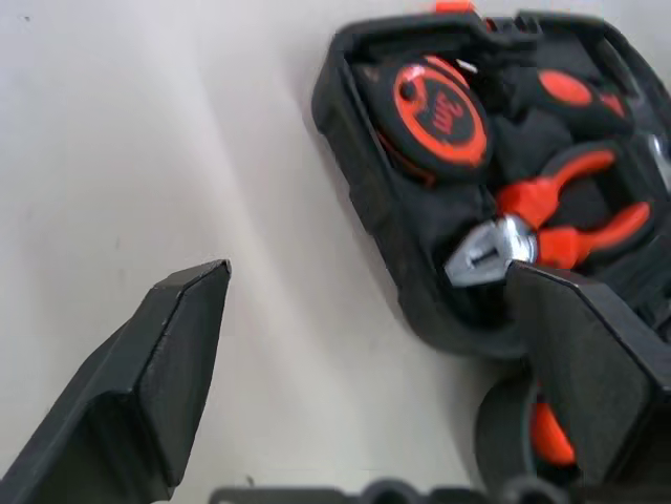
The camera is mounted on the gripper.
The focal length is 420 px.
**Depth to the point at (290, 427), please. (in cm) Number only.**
13.8

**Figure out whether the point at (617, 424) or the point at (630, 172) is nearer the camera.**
point at (617, 424)

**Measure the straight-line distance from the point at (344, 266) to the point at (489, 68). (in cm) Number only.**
12.9

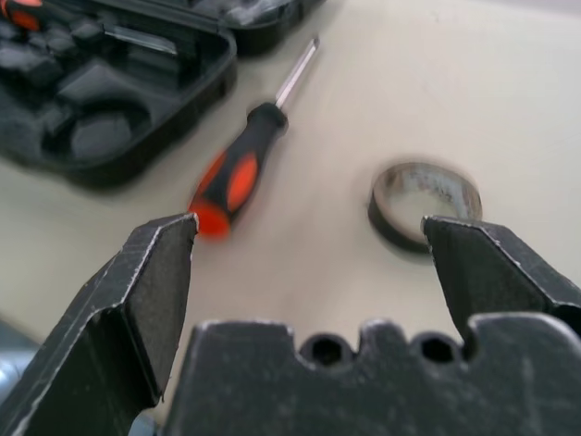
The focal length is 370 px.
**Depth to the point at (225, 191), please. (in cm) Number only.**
17.0

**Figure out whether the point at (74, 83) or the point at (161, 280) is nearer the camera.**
point at (161, 280)

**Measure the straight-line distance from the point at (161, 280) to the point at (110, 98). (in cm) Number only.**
17.8

